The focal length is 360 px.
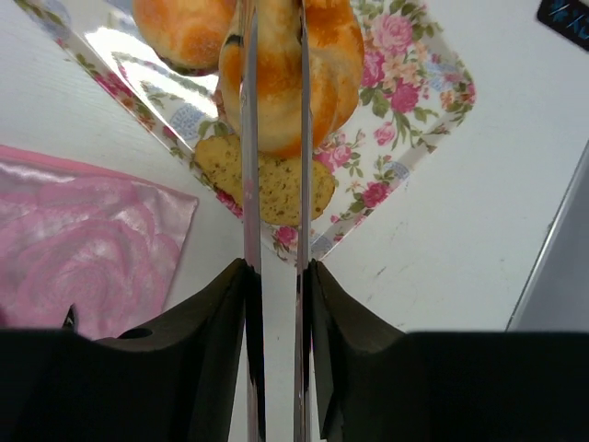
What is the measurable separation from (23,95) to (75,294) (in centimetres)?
14.0

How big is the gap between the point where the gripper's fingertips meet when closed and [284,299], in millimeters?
168

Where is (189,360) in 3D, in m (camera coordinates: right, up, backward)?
(-0.019, -0.025, -0.066)

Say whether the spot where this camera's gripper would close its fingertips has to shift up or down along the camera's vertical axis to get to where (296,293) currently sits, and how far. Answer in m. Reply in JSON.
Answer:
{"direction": "down", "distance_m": 0.040}

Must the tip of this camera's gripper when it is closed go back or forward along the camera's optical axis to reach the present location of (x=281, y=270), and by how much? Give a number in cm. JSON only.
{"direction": "forward", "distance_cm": 15.5}

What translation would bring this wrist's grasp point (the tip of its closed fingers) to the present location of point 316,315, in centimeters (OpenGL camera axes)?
(1.3, -1.0, 4.1)

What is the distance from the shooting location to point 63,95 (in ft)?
0.784

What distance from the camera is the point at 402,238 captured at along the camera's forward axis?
326 millimetres

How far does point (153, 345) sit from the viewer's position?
62mm

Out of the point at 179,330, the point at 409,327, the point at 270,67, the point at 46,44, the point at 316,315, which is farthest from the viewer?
the point at 409,327

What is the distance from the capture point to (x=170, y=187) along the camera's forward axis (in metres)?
0.267

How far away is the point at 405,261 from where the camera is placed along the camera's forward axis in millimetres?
332

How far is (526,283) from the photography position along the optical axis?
380 mm

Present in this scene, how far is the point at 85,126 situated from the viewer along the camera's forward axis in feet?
0.806

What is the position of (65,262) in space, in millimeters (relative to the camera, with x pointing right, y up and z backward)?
(-165, -26, -256)

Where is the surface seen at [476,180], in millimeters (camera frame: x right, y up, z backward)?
(168, 43, -332)

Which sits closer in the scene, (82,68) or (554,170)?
(82,68)

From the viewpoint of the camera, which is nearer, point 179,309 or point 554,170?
point 179,309

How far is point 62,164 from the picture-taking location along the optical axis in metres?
0.242

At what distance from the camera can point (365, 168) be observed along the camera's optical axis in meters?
0.299

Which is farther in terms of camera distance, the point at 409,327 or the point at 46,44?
the point at 409,327

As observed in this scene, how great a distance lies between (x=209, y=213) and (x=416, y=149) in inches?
7.02

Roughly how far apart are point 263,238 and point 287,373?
0.427ft

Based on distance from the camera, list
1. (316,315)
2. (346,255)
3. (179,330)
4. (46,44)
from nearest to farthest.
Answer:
(179,330) → (316,315) → (46,44) → (346,255)

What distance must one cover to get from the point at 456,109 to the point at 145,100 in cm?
24.6

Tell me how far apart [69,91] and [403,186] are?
0.263m
